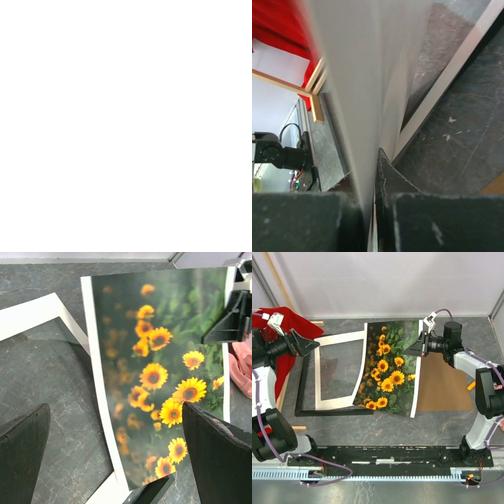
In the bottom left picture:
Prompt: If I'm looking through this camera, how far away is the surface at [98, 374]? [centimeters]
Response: about 41.2 centimeters

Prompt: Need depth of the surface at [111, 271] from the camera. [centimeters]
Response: about 67.8 centimeters

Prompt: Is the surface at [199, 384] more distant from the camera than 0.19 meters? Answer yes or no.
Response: yes

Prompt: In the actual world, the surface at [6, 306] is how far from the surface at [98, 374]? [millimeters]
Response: about 230 millimeters

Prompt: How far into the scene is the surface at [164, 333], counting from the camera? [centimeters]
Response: about 42.6 centimeters

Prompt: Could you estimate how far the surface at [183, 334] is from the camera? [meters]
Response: about 0.436 meters

